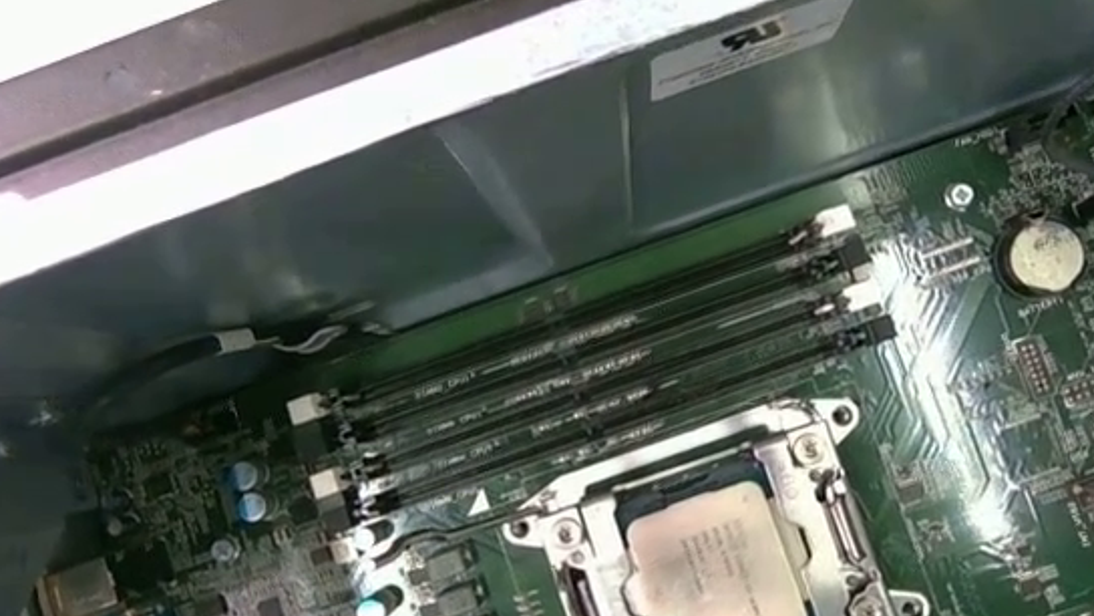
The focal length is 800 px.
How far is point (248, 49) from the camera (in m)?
0.076
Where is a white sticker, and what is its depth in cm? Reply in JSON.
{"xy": [809, 25], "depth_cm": 11.5}
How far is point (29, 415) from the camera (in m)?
0.173
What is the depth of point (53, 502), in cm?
17.8
